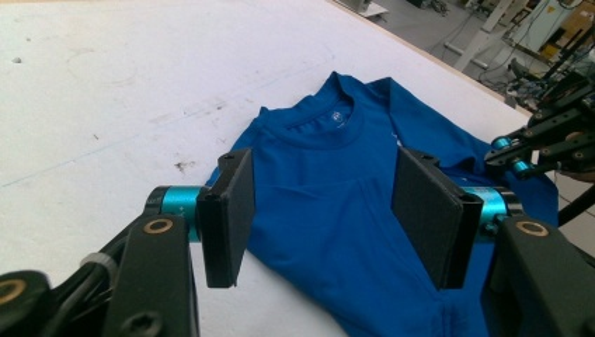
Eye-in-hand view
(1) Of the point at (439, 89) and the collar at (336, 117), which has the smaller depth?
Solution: Of the two, the point at (439, 89) and the collar at (336, 117), the one nearest the camera is the collar at (336, 117).
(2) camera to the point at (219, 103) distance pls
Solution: The point at (219, 103) sits 267 millimeters from the camera.
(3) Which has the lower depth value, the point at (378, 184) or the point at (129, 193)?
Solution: Comparing the point at (378, 184) with the point at (129, 193), the nearer to the camera is the point at (129, 193).
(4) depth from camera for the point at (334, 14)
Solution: From where the picture was taken, the point at (334, 14) is about 547 millimeters away.
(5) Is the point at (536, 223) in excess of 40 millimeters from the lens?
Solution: Yes.
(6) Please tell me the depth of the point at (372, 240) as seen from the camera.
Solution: Seen from the camera, the point at (372, 240) lies at a depth of 204 millimeters.
